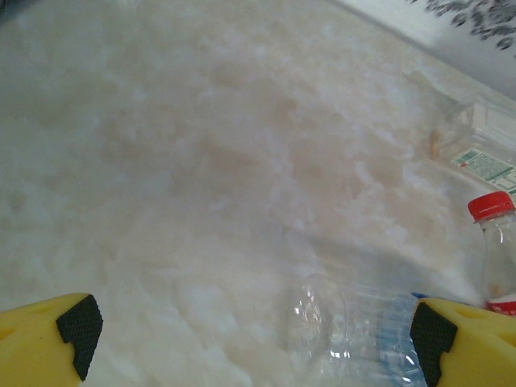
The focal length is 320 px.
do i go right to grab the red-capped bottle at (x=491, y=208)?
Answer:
Yes
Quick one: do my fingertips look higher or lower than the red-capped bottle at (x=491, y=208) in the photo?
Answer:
Lower
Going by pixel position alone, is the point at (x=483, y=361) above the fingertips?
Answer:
No
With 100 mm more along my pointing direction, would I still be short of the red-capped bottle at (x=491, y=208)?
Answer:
Yes
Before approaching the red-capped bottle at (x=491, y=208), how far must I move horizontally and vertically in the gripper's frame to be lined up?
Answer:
Right: 193 mm, down: 49 mm
